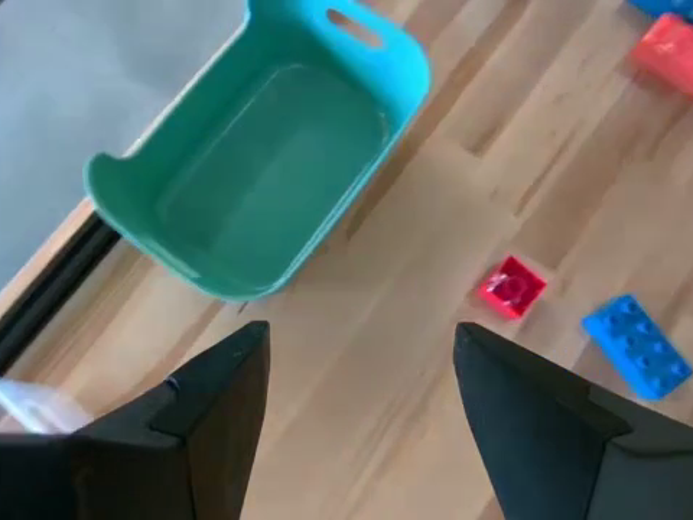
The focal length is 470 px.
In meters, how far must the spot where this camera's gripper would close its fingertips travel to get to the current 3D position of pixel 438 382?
0.227

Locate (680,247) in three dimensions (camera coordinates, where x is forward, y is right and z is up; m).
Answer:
(0.346, 0.242, 0.009)

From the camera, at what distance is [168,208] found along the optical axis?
0.342m

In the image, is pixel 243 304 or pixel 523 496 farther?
pixel 243 304

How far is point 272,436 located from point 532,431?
0.266 meters

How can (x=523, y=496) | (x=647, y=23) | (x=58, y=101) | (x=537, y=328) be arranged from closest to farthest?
1. (x=523, y=496)
2. (x=537, y=328)
3. (x=647, y=23)
4. (x=58, y=101)

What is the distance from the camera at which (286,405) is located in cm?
31.6

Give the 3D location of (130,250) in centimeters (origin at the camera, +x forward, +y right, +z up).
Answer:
(34.1, -16.1, 0.7)

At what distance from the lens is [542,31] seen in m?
0.388

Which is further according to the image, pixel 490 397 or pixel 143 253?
pixel 143 253

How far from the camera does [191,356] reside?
1.061 feet

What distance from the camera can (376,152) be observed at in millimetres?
354

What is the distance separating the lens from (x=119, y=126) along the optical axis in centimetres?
123.8

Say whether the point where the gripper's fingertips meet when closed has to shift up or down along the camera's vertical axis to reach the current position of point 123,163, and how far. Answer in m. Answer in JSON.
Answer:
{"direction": "up", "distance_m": 0.083}

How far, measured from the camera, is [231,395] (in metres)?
0.075

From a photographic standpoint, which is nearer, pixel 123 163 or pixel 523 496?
pixel 523 496

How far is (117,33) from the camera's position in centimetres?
130.7

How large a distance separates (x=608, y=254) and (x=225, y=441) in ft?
1.125

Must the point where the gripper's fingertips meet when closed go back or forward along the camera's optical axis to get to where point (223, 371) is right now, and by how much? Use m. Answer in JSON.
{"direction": "back", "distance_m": 0.032}

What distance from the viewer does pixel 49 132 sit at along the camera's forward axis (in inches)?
48.53

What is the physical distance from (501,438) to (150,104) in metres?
1.375

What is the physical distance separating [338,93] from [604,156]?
0.209 metres

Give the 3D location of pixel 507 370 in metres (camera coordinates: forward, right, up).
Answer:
(0.082, 0.028, -0.019)

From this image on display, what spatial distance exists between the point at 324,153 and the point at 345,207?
10.0cm

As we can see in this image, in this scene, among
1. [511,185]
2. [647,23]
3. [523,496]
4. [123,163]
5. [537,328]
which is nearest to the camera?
[523,496]

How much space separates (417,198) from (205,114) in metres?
0.168

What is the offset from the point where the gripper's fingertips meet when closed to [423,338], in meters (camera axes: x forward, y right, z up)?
(0.218, 0.048, -0.035)
